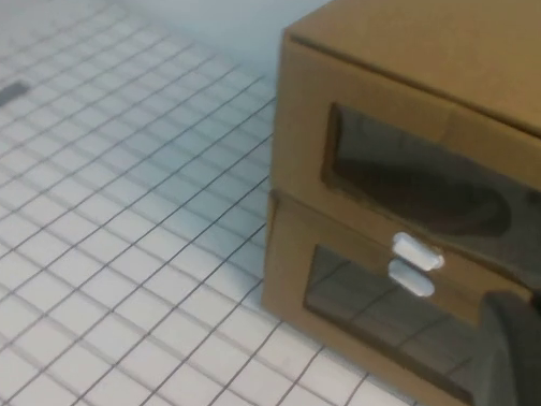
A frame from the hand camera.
Which is closer to the camera if you compare pixel (105, 391) and pixel (478, 216)?
Pixel (478, 216).
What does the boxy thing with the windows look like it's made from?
It looks like it's made of brown cardboard.
Does the spot seen at (456, 113) fall at a range of less than 290mm from the camera?
No.
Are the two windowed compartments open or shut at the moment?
Both of them appear to be shut.
what is distance between pixel (478, 216) and the spot seen at (456, 113)
Use mm.
Approx. 73mm.
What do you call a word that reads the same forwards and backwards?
A word like that is called a palindrome.
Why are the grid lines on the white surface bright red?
They aren't red; they're dark, close to black.
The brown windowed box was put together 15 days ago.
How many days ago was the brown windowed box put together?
15 days ago.
